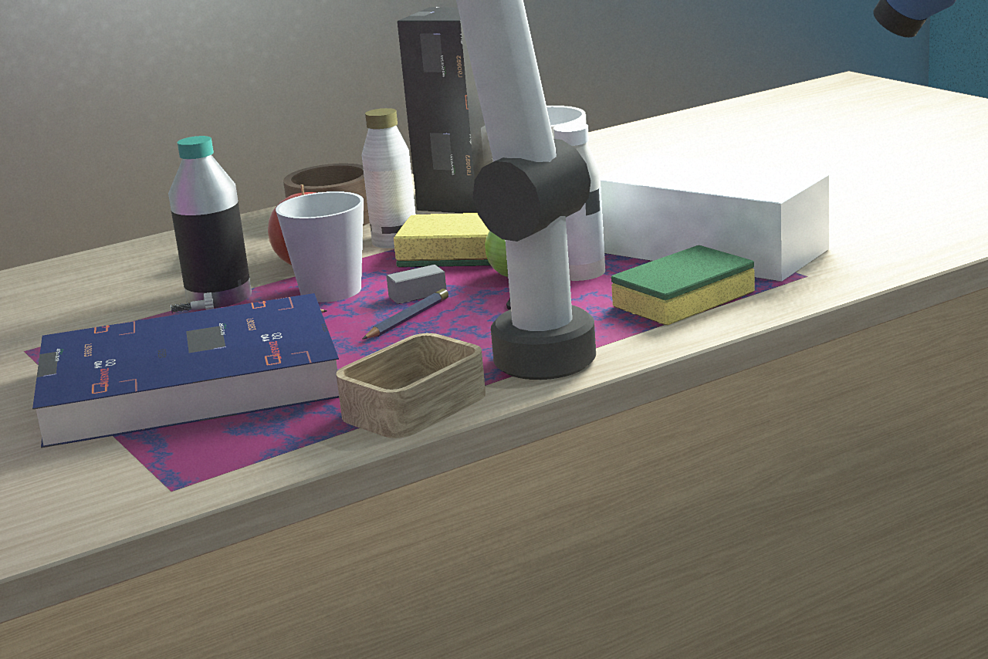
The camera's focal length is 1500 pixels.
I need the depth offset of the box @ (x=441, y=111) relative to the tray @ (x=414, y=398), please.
0.46 m.

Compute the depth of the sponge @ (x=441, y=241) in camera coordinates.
1.40 m.

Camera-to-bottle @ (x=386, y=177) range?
1.44 m.

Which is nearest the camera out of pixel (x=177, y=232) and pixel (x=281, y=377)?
Pixel (x=281, y=377).

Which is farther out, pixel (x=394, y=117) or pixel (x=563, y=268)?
Pixel (x=394, y=117).

